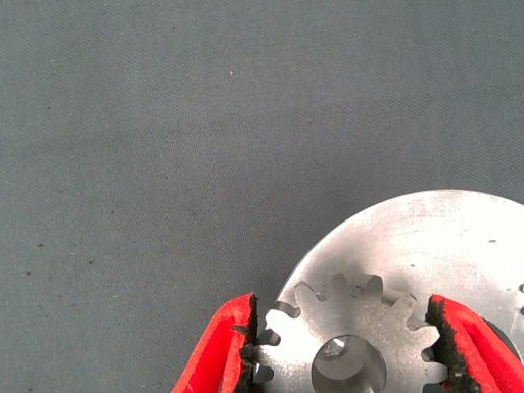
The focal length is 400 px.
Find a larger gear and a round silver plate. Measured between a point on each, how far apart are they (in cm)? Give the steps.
Larger gear: at (373, 381), depth ≈ 8.3 cm
Round silver plate: at (461, 245), depth ≈ 14.6 cm
Difference in the image plane ≈ 4.9 cm
Depth difference = 14.6 − 8.3 = 6.3 cm
Distance = √(difference in the image plane² + depth difference²) = √(4.9² + 6.3²) = 8.0 cm
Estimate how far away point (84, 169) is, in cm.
14.1
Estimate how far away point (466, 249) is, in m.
0.146
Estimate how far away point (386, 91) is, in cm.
15.4
